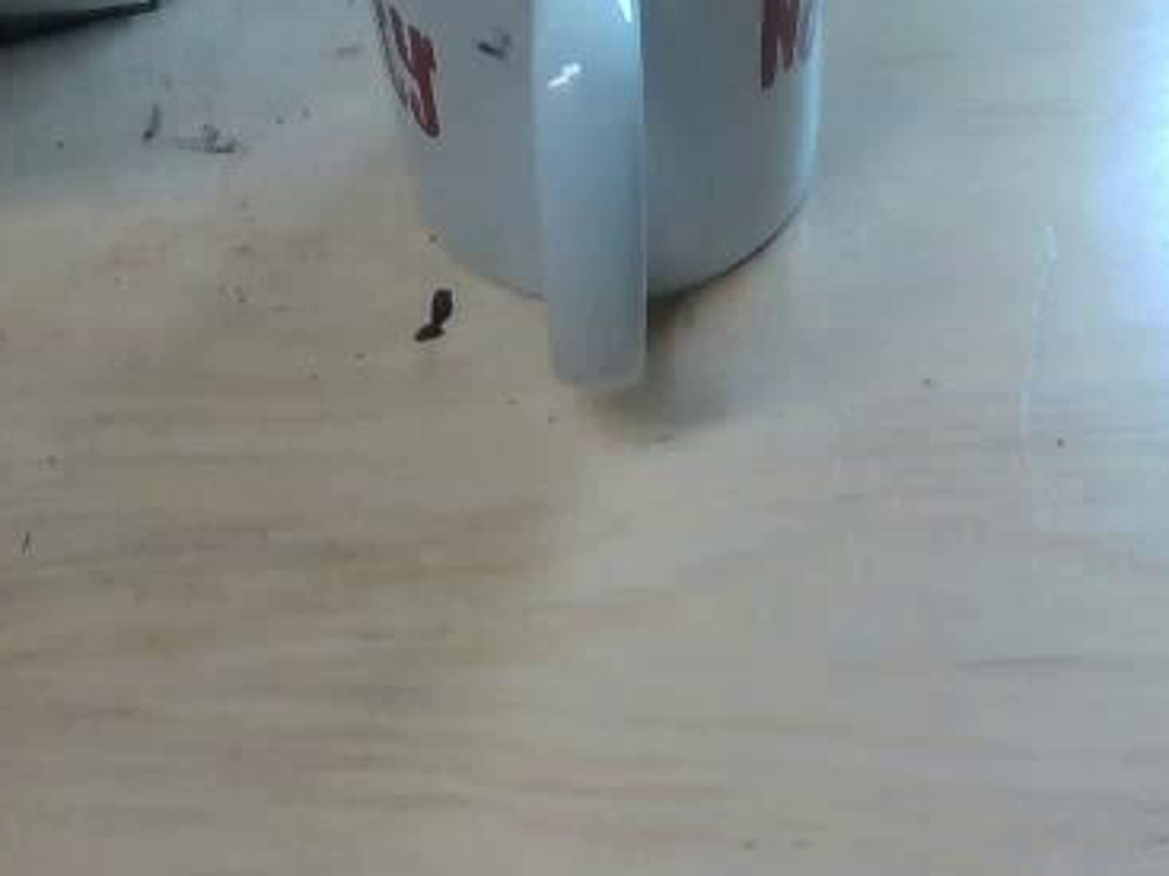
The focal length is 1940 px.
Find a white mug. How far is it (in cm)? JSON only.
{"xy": [619, 62], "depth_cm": 29.5}
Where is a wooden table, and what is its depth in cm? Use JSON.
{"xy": [409, 826], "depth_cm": 31.7}
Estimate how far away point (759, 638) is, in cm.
33.0
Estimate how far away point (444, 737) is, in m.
0.326
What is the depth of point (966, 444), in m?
0.348
